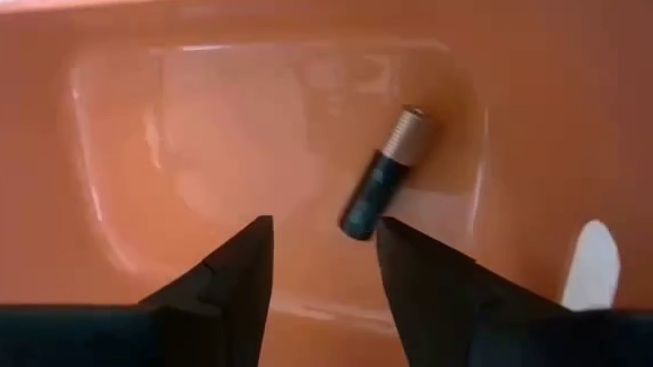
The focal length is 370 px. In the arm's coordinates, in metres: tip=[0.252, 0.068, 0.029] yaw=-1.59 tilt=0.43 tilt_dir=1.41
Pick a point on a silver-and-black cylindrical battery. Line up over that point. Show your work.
Silver-and-black cylindrical battery: pixel (396, 158)
Spot straight below the gripper: (352, 196)
Offset right in the image ≈ 0.014 m
Offset up in the image ≈ 0.016 m
Image right, in the arm's axes = (cos(yaw), sin(yaw)) = (cos(-1.59), sin(-1.59)) = (-0.019, -1.000)
Image up, in the arm's axes = (-sin(yaw), cos(yaw)) = (1.000, -0.019)
Move = offset right · image right + offset up · image up = 0.014 · (-0.019, -1.000) + 0.016 · (1.000, -0.019) = (0.016, -0.014) m
Goal = tip + move = (0.252, 0.068) + (0.016, -0.014) = (0.268, 0.054) m
Length of the move = √(0.016² + (-0.014)²) = 0.021 m
Lined up before the move (within 0.02 m)? 0.021 ≥ 0.02, so no
